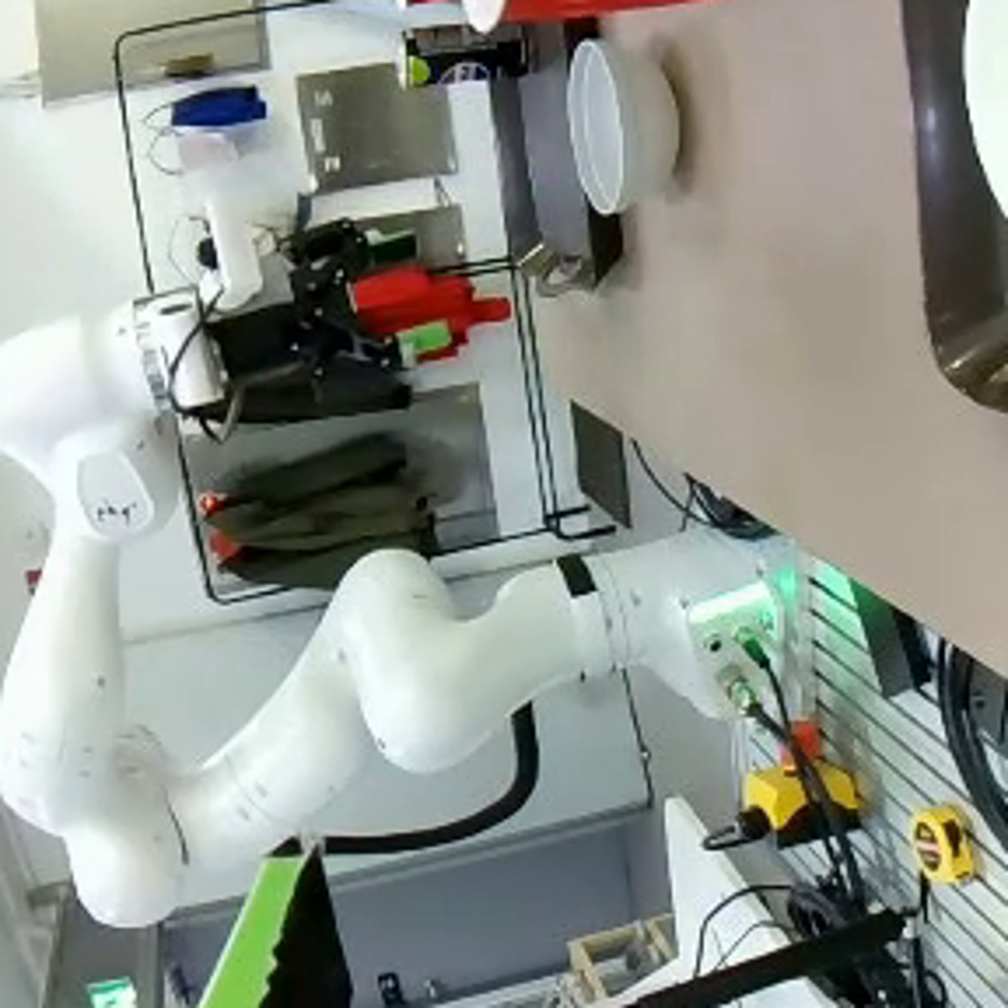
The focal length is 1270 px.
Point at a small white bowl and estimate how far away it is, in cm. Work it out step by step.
Pixel: (624, 124)
Edges: (623, 47), (623, 211)
Size in the image = 211 - 47 = 164 px
Physical size ≈ 10.3 cm
Distance from the camera = focal length * physical size / size in the image = 1270 * 10.3 / 164 = 79.8 cm
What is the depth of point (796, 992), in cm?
115.9
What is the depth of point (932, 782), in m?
0.950
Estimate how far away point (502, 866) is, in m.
5.183
